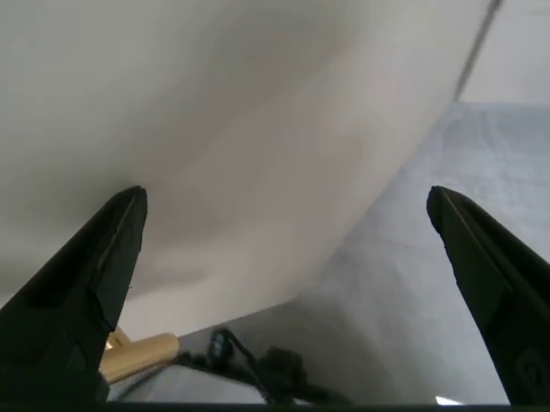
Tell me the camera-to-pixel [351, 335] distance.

67.6 centimetres

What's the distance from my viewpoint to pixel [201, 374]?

48.1 centimetres

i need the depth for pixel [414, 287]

66.0 centimetres

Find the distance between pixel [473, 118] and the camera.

67.5 centimetres

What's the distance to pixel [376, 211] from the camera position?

70.3 centimetres

